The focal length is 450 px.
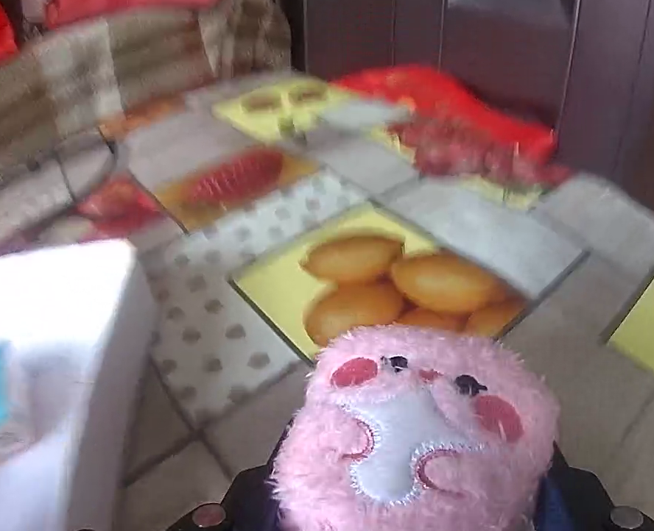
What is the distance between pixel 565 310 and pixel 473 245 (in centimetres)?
6.0

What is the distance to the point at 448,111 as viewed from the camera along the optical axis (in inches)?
23.57

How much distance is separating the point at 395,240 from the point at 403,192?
0.05m

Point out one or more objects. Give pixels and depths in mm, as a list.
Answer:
- white box (104, 357): 145 mm
- fruit-patterned worktop (480, 240): 228 mm
- pink plush toy (414, 475): 74 mm

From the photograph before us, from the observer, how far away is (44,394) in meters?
0.17

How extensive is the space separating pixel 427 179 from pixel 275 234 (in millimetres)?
103

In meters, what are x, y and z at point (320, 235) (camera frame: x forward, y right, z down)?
(0.245, -0.004, -0.016)

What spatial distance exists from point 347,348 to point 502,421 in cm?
3.7

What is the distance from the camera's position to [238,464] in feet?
0.48

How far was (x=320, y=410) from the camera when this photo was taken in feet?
0.29

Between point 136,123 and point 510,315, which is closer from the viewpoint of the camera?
point 510,315

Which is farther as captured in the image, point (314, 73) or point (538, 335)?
point (314, 73)

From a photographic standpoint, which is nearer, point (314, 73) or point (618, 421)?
point (618, 421)

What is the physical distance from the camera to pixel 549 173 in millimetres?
272

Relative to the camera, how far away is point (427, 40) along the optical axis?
0.65m

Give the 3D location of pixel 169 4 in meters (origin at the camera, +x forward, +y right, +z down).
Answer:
(0.475, -0.211, -0.328)

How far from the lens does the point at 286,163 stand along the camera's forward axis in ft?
1.03

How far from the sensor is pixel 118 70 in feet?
1.63
